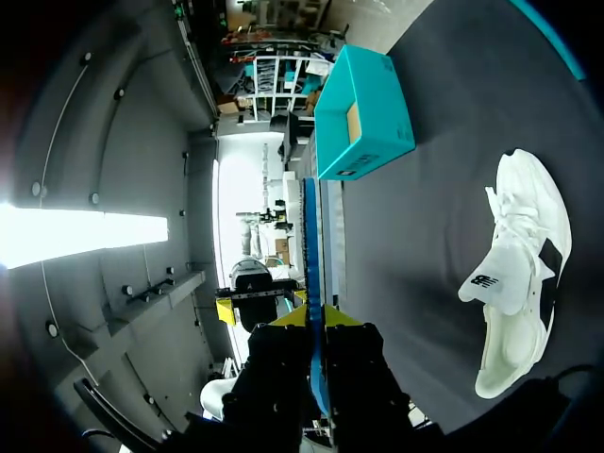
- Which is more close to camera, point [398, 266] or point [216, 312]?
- Point [398, 266].
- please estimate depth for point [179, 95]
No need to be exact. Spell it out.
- Two hundred forty-seven centimetres.
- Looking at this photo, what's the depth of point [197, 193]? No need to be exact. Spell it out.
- Four hundred twenty-three centimetres.
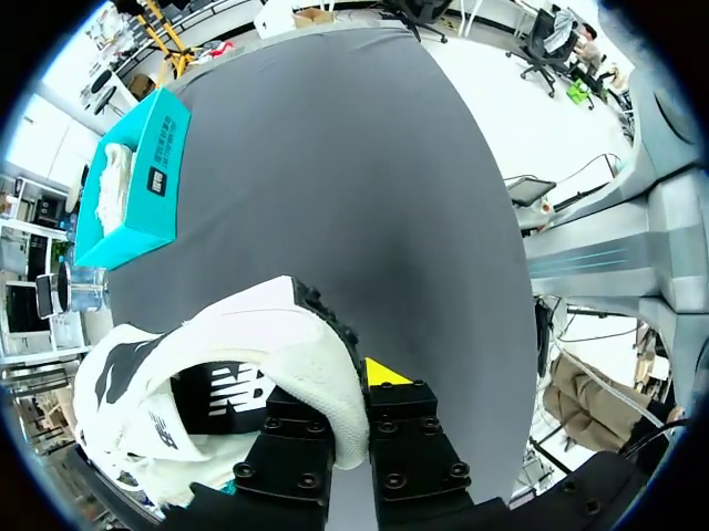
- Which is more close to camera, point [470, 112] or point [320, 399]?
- Point [320, 399].
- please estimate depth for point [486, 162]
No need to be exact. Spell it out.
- Thirty-seven centimetres.
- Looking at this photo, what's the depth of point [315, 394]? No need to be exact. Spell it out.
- Seven centimetres.
